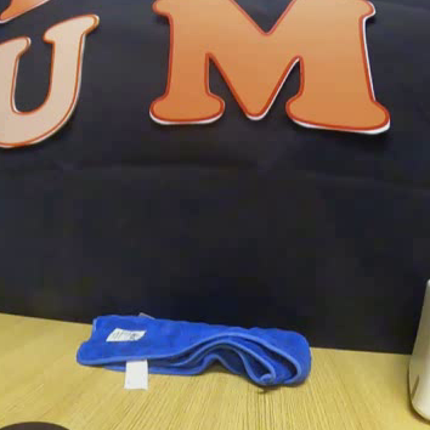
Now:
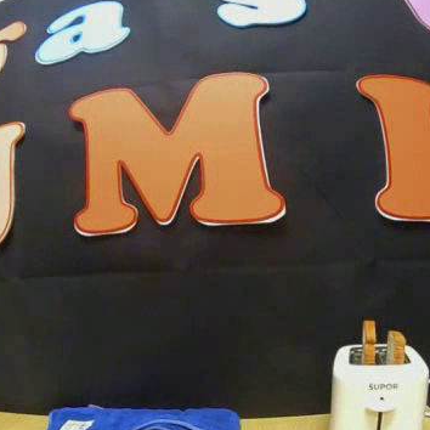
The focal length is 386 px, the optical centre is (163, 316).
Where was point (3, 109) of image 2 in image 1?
[72, 7]
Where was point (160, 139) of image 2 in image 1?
[257, 38]
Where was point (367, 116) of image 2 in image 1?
out of view
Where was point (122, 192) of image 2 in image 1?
[208, 83]
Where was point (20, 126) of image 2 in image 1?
[93, 18]
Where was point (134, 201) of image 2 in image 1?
[222, 92]
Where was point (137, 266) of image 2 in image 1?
[217, 161]
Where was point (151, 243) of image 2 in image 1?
[235, 139]
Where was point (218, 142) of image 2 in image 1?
[320, 50]
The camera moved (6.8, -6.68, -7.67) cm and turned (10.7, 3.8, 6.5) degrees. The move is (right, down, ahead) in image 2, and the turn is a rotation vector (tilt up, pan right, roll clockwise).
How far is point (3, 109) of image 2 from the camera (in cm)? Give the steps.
Same point in image 1: (72, 7)
Lens distortion: too large to triangulate
Estimated depth ≈ 71.5 cm
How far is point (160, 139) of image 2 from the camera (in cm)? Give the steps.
Same point in image 1: (257, 38)
Lens distortion: too large to triangulate
Estimated depth ≈ 62.4 cm
